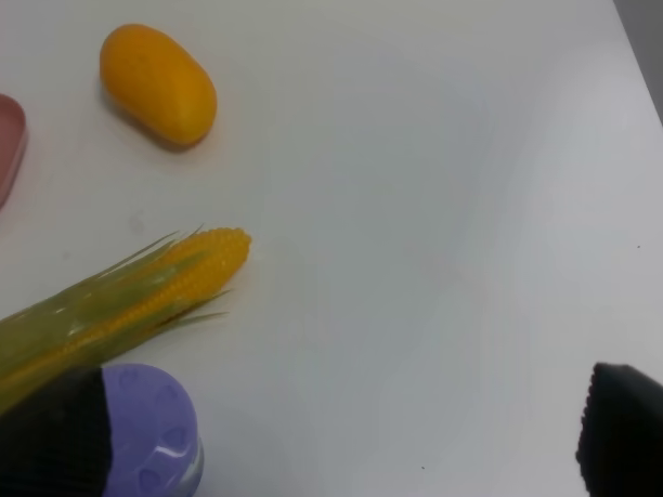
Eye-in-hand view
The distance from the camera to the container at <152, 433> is 295 mm.
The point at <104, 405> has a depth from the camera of 117 mm.
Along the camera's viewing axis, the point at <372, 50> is 588 mm out.
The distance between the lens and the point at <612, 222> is 445 mm.
